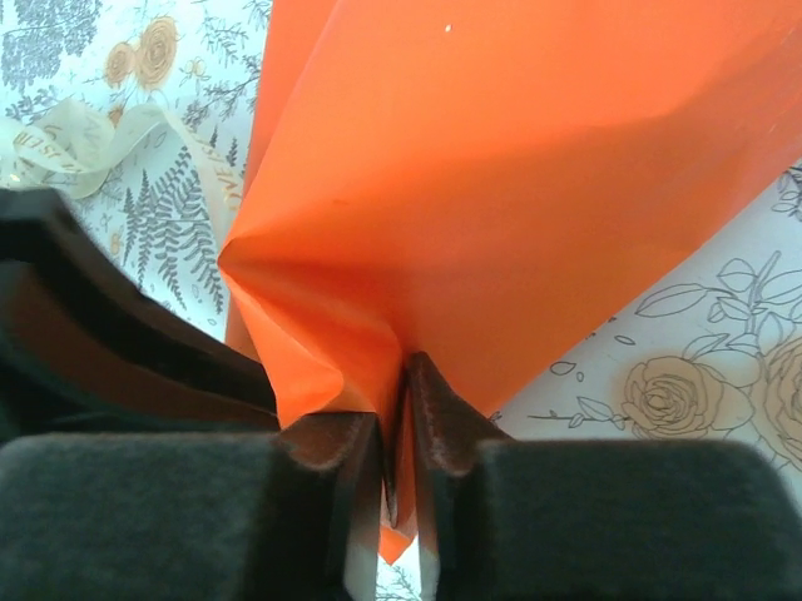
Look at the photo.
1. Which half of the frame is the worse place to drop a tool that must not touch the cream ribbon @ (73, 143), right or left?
Left.
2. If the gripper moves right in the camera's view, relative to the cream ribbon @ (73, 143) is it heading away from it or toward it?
Away from it.
